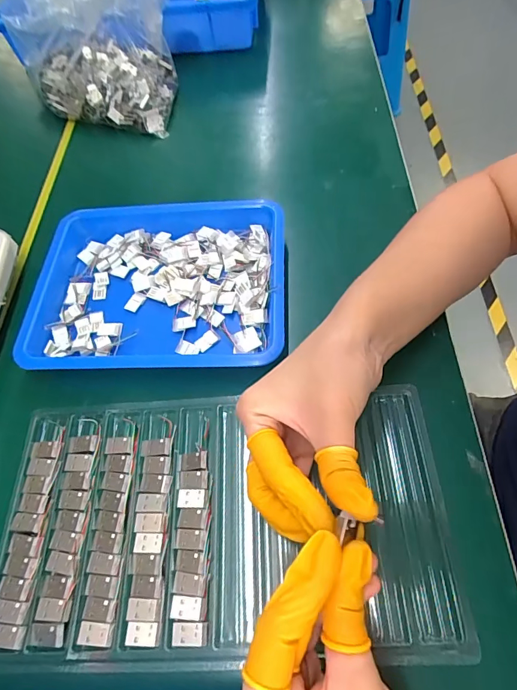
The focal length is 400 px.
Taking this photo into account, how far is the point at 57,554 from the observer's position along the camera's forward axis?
0.858 feet

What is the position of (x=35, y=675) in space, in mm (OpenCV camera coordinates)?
(-131, 195, 235)

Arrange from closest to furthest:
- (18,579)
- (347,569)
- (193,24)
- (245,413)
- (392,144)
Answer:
(347,569) → (245,413) → (18,579) → (392,144) → (193,24)

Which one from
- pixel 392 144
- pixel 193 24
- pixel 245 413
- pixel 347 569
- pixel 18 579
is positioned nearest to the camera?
pixel 347 569

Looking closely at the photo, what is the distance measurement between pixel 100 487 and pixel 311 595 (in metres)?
0.181

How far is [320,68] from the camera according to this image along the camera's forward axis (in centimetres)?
53.1

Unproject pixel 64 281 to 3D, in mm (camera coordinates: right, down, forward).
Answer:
(-180, -59, 376)

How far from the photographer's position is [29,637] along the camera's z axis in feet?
0.790

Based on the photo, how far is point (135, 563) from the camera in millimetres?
256

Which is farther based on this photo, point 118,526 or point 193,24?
point 193,24

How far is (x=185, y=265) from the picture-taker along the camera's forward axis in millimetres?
366

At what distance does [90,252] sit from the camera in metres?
0.394

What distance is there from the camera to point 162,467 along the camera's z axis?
0.282 metres

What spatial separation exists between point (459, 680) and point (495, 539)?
80 millimetres

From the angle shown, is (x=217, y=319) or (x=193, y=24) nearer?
(x=217, y=319)

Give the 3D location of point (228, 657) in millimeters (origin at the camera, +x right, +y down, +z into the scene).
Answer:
(-17, 179, 228)

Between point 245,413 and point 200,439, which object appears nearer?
point 245,413

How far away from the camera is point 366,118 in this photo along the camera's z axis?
1.518 ft

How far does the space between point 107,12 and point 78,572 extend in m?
0.579

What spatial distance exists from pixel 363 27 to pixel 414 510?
636 millimetres

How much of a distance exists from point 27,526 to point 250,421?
7.02 inches

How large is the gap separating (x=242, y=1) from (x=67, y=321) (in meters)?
0.458

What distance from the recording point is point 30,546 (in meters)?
0.264
